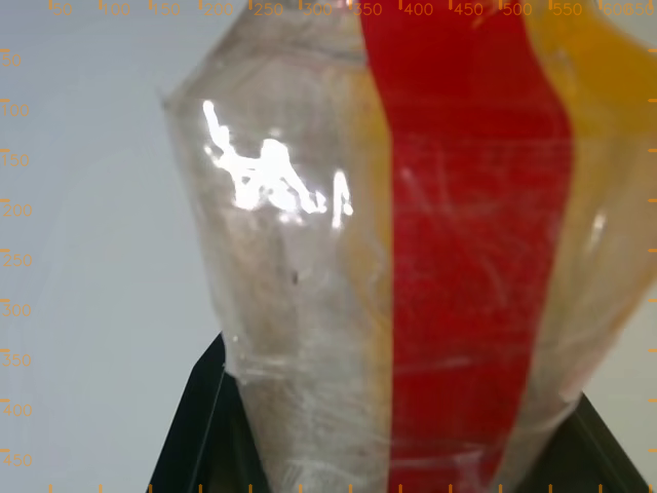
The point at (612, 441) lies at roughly 65 mm from the camera.
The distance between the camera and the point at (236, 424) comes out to 66 mm.
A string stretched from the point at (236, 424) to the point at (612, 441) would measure 61 mm.
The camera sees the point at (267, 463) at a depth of 69 mm.
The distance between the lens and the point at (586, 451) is 65 mm.
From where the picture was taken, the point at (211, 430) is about 61 mm away.
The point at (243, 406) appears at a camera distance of 69 mm.
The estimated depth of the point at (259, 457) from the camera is 69 mm.
